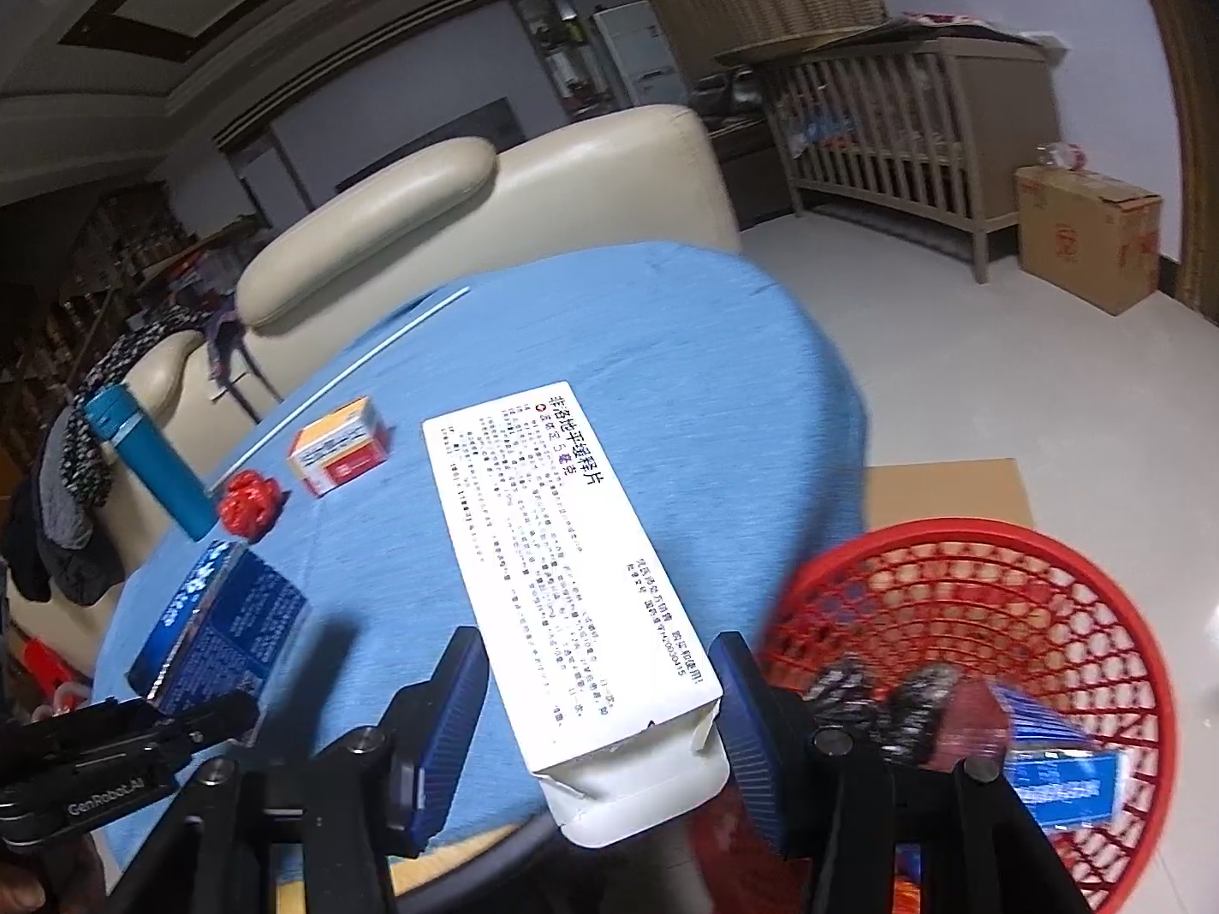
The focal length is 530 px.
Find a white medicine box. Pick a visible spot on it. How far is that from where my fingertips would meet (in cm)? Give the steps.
Where the fingertips would meet: at (593, 644), depth ≈ 12.9 cm
White medicine box: at (567, 572), depth ≈ 11.9 cm
Ahead = object depth - fingertip depth = 11.9 - 12.9 = -1.0 cm
Right of the fingertips ≈ -0.6 cm
Down from the fingertips ≈ -2.0 cm
Total distance = sqrt(ahead^2 + right^2 + down^2) = sqrt((-1.0)^2 + (-0.6)^2 + (-2.0)^2) = 2.3 cm
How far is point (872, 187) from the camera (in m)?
1.600
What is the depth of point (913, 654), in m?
0.277
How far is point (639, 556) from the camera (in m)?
0.121
